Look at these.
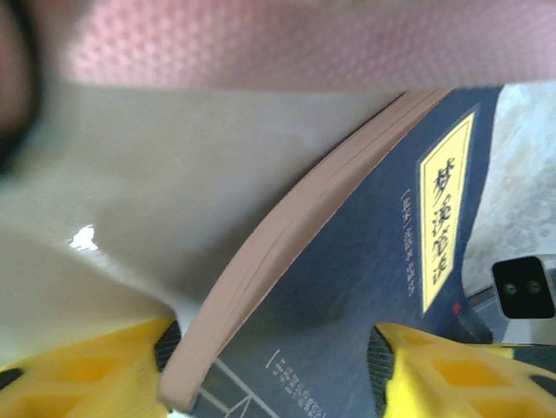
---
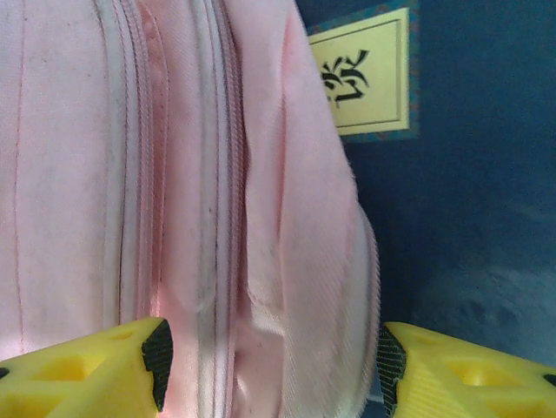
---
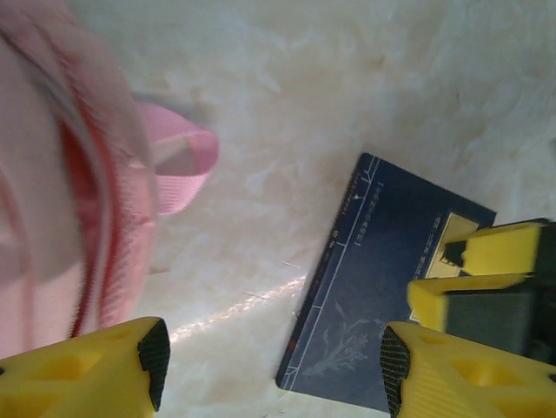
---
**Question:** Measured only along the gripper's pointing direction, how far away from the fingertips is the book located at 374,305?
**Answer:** 13.8 cm

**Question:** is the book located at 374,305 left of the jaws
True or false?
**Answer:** false

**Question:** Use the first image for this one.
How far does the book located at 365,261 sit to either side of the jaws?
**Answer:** 3.0 cm to the right

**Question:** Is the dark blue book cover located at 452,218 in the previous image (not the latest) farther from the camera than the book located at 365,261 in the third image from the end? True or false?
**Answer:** false

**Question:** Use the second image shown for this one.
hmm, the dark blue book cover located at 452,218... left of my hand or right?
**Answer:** right

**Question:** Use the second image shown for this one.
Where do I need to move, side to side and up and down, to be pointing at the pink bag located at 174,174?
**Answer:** 3.0 cm to the left, 3.7 cm up

